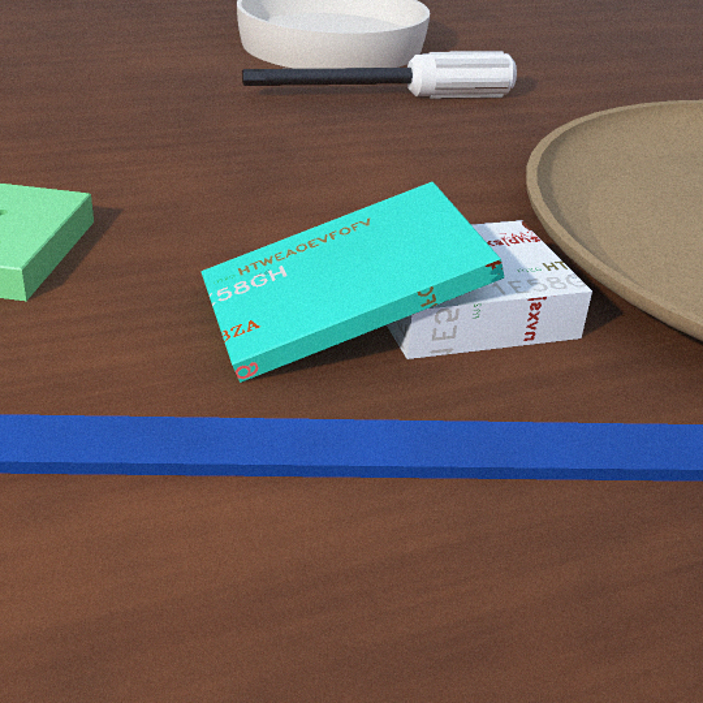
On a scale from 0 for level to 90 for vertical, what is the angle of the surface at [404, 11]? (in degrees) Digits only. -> 84
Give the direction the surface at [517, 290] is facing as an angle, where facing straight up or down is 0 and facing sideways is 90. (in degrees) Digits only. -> 0
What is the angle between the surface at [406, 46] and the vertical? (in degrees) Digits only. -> 8
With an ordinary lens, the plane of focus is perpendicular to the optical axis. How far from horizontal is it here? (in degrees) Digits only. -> 56
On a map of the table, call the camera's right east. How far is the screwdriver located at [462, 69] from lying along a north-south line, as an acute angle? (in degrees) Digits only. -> 76
